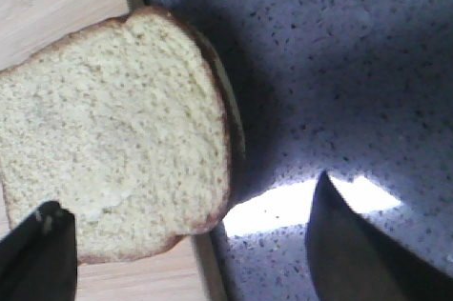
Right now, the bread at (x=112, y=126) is 11.1 centimeters from the gripper tips.
